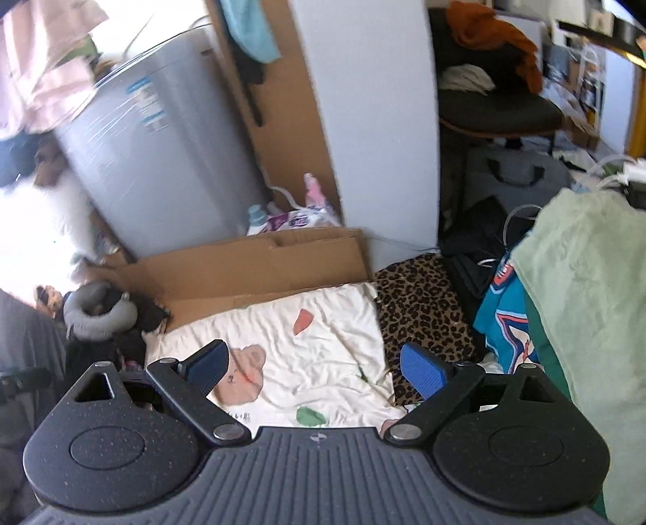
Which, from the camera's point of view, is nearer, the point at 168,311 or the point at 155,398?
the point at 155,398

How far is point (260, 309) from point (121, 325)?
478 mm

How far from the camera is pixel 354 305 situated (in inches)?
31.20

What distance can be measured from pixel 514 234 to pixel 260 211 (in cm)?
72.1

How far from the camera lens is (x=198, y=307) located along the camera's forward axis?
963 mm

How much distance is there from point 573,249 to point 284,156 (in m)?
0.828

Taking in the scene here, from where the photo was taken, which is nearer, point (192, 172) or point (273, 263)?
point (192, 172)

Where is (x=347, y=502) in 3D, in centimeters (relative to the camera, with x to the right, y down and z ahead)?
(0.4, 3.7, 3.9)

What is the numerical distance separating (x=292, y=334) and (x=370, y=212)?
0.382 m

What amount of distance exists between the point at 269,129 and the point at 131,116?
414 millimetres

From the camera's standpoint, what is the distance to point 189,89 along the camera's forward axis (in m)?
0.592

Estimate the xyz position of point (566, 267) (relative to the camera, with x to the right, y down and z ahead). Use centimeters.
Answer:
(33.4, -1.2, 31.2)

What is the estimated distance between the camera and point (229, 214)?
0.810 metres

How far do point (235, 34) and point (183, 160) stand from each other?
36.2cm

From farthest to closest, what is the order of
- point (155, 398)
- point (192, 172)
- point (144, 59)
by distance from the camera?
point (192, 172)
point (144, 59)
point (155, 398)

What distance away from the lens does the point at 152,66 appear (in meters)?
0.471

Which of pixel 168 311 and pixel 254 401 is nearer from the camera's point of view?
pixel 254 401

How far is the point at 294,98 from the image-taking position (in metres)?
0.747

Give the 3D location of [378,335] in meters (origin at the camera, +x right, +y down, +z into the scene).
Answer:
(0.136, 0.145, 0.723)

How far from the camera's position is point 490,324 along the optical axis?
564 mm

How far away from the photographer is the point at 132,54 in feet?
2.106

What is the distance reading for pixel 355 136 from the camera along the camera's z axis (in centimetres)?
55.3

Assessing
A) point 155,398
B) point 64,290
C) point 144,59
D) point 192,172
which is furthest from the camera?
point 64,290
